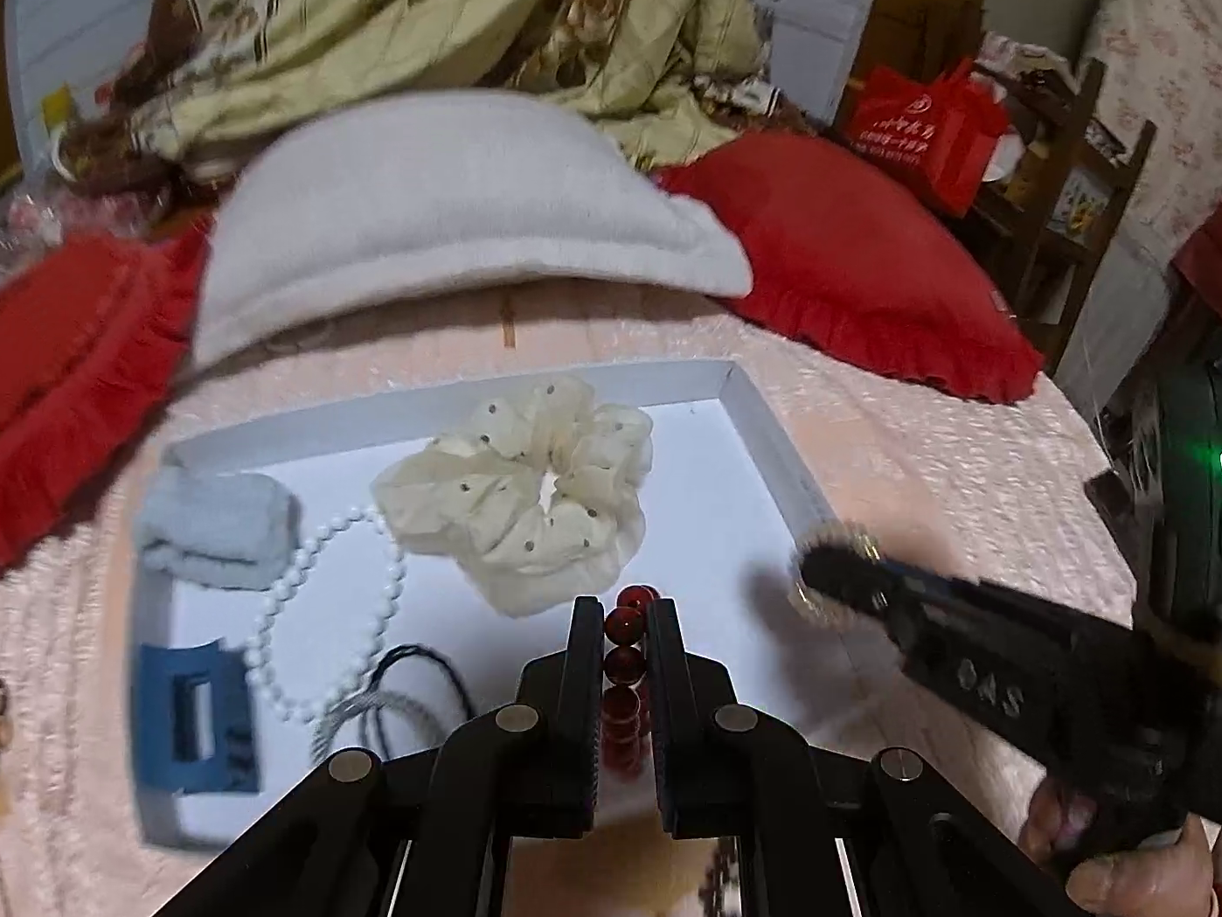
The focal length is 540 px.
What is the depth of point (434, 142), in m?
0.29
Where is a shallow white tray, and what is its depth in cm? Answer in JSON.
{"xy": [767, 433], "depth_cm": 29.2}
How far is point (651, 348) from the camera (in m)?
0.35
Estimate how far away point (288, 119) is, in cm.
44.9
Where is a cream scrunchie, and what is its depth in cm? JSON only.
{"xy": [531, 489], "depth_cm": 23.2}
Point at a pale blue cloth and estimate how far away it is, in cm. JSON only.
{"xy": [217, 529], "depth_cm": 18.5}
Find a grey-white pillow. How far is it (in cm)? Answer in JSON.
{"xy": [453, 214], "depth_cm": 27.8}
